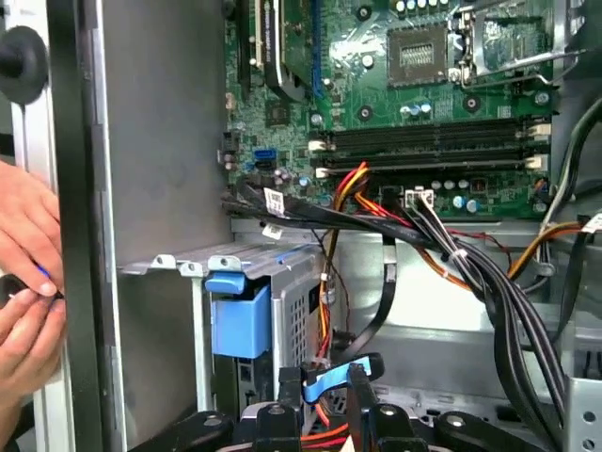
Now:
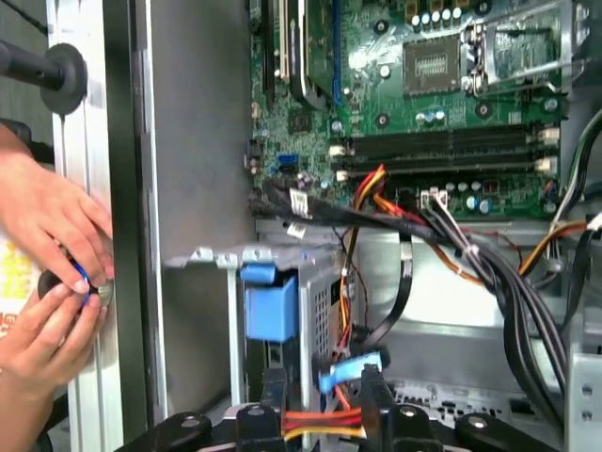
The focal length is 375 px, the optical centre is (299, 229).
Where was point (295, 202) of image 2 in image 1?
[271, 202]
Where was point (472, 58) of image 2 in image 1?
[460, 48]
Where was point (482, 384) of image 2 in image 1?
[467, 390]
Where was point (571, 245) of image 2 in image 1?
[562, 248]
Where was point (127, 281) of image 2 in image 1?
[78, 292]
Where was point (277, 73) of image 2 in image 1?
[252, 62]
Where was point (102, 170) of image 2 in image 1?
hidden
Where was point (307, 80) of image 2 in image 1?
[283, 68]
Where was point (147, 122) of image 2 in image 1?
[98, 112]
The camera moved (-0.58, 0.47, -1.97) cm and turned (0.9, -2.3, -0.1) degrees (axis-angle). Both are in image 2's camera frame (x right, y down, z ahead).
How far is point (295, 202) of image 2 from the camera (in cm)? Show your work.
Same point in image 1: (271, 202)
Lens distortion: small
With the camera's turn undone = (271, 202) rotated by (-0.9, 2.3, 0.1) degrees = (286, 208)
Shift in x = 286 − 295 = -9 px, too small to triangulate
Depth ≈ 25.5 cm
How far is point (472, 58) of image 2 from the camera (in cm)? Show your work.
Same point in image 1: (460, 48)
Lens distortion: small
With the camera's turn undone = (460, 48) rotated by (-0.9, 2.3, 0.1) degrees = (477, 52)
Shift in y = 52 − 58 = -6 px, too small to triangulate
Depth ≈ 27.1 cm
